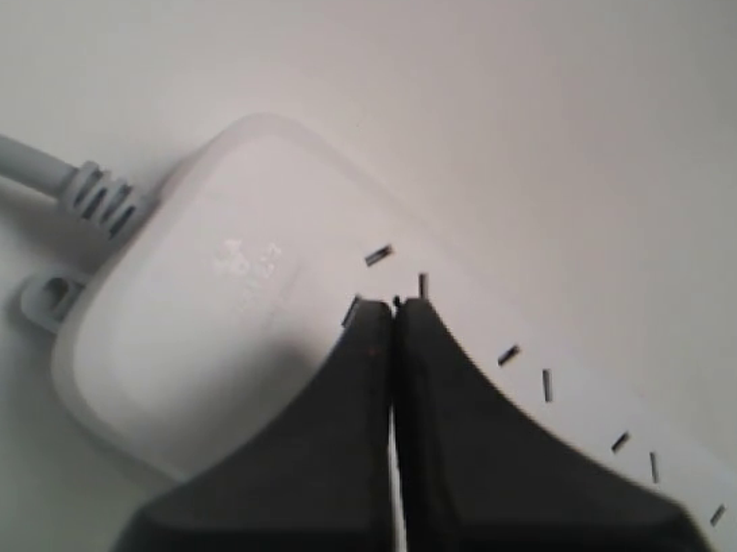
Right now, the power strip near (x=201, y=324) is 3.7 cm from the gripper tips.
